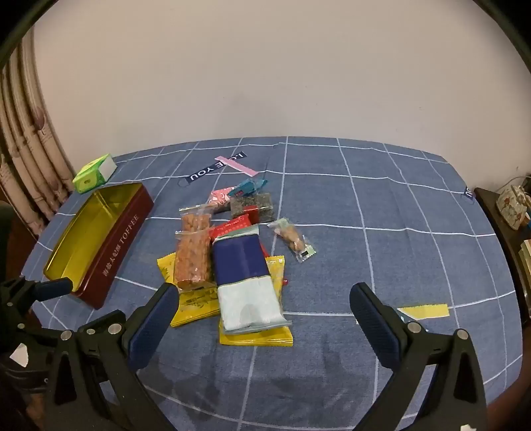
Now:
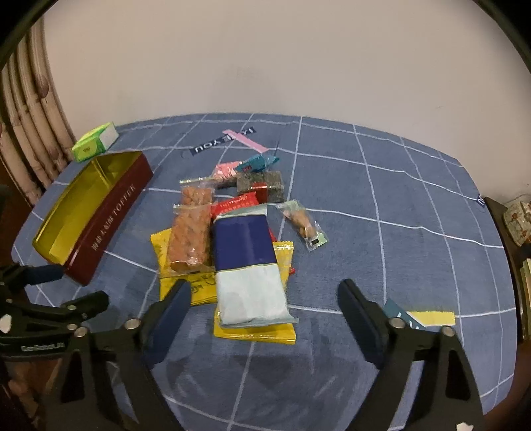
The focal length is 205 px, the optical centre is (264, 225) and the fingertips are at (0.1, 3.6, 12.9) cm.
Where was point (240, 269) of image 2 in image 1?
[238, 283]
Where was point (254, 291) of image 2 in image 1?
[250, 300]
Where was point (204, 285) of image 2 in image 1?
[208, 300]
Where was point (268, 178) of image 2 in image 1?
[258, 200]
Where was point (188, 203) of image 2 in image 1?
[188, 229]
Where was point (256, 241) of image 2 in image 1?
[250, 257]
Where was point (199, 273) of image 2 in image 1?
[203, 289]
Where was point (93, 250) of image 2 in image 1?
[104, 276]
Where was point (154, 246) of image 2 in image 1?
[160, 269]
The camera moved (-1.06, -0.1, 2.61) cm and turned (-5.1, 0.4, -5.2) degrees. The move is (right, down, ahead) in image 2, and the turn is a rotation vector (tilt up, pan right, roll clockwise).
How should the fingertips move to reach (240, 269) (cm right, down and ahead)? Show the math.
In image 1: (238, 283)
Lens distortion: small
With the camera's turn undone = (238, 283) rotated by (5.1, -0.4, 5.2) degrees = (233, 261)
Parallax in y = 261 - 269 = -8 px, too small to triangulate
Depth by eye ~ 16.7 cm
Right of the camera = (x - centre x) * depth / focal length = (240 - 264) * 16.7 / 205 = -2.0 cm
Down from the camera = (y - centre y) * depth / focal length = (269 - 225) * 16.7 / 205 = 3.6 cm
Offset = (right, down, depth) - fingertips = (-2.0, 3.6, 16.7) - (0.1, 3.6, 12.9) = (-2.1, 0.0, 3.8) cm
Between the fingers? no
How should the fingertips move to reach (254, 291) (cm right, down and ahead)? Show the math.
In image 1: (250, 300)
Lens distortion: too large to triangulate
Depth by eye ~ 15.4 cm
Right of the camera ~ -0.8 cm
Down from the camera ~ 5.2 cm
Offset = (right, down, depth) - fingertips = (-0.8, 5.2, 15.4) - (0.1, 3.6, 12.9) = (-0.9, 1.6, 2.5) cm
Between the fingers? no
